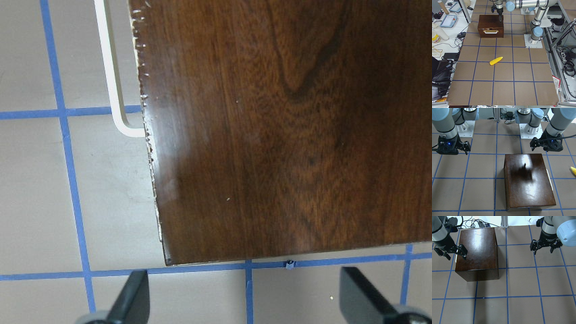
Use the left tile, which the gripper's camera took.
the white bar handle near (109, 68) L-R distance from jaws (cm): left by 10
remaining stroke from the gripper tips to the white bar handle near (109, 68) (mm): 112
